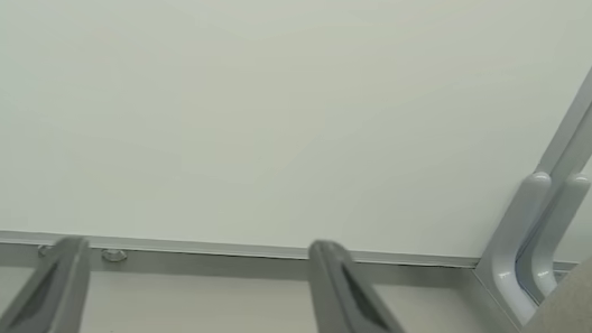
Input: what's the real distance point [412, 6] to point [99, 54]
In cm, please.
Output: 35.4
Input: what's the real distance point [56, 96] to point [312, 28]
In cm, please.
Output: 30.2
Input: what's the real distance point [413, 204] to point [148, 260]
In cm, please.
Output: 40.1
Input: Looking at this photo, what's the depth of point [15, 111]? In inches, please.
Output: 23.9
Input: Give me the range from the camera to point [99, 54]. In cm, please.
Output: 60.7
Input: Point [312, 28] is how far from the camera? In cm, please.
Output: 66.2
